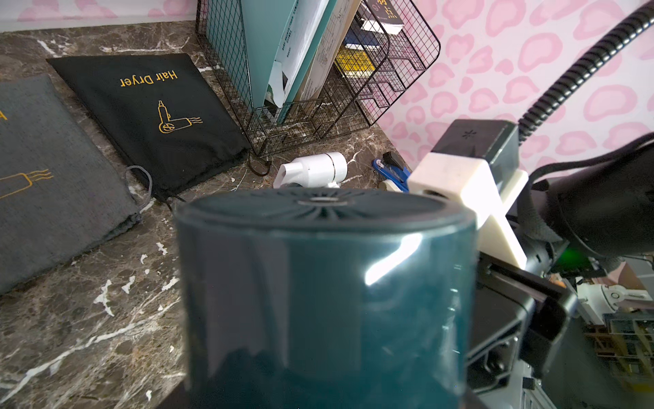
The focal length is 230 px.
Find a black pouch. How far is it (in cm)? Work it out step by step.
Pixel: (164, 120)
Edges: (108, 138), (197, 70)
Size in pixels = √((197 − 108)² + (138 − 70)²) = 112 px
True size ≈ 20.3 cm
Distance from the camera = focal length × true size ÷ size in pixels = 230 × 20.3 ÷ 112 = 41.7 cm
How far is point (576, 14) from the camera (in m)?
0.456
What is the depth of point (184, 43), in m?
0.485
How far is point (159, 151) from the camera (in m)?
0.377
